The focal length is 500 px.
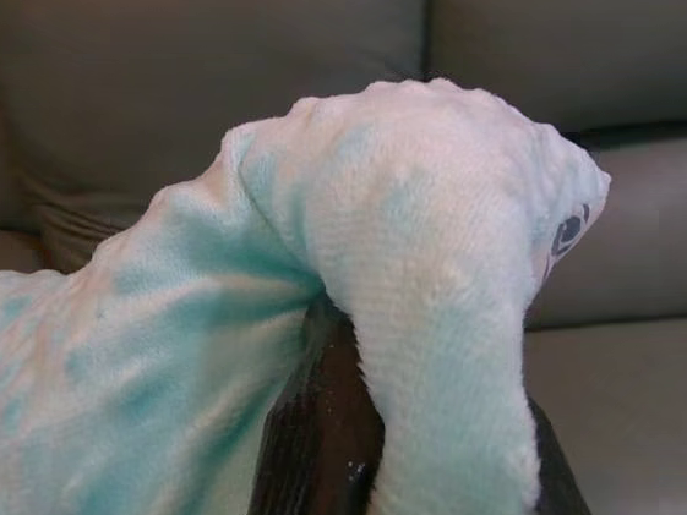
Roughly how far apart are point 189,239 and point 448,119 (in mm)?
58

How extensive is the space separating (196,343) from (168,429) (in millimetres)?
17

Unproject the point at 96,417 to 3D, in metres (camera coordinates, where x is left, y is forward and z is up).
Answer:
(0.047, 0.094, -0.030)

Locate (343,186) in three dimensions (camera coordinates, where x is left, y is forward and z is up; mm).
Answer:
(0, 74, 11)

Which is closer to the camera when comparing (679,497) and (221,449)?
(221,449)

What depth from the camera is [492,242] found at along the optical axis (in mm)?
62

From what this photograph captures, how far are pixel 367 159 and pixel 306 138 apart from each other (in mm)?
26

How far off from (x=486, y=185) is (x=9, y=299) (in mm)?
148

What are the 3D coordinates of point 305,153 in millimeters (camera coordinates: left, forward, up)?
(7, 92, 19)

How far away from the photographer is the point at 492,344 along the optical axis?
0.06 meters

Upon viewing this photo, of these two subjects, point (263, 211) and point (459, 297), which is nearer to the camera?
point (459, 297)

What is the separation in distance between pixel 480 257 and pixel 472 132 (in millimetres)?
26

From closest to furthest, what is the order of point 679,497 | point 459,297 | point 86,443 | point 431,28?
point 459,297 → point 86,443 → point 679,497 → point 431,28

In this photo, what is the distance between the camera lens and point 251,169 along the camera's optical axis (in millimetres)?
103

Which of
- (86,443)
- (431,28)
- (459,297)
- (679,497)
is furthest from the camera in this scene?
(431,28)

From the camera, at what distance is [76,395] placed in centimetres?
9.6

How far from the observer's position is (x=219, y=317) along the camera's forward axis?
10.4 cm

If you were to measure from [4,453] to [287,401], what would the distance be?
7.2cm

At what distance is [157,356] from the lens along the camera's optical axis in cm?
9.9

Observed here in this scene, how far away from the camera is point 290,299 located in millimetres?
105

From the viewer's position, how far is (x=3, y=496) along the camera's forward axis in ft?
0.32

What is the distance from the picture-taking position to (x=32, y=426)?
0.320ft

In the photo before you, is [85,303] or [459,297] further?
[85,303]
